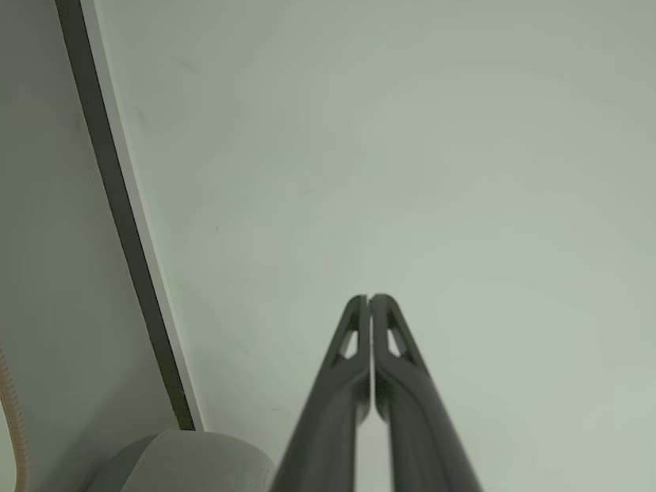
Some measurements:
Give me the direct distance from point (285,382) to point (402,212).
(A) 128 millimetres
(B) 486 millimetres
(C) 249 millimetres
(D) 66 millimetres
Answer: (B)
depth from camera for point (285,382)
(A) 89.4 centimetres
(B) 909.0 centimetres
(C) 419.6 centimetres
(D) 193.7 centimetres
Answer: (A)
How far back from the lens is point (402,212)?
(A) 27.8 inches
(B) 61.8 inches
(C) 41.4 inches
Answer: (A)
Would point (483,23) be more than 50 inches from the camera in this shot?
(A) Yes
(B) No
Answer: (B)
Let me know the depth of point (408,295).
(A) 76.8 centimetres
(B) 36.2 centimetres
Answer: (A)
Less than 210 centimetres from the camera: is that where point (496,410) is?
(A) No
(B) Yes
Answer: (B)
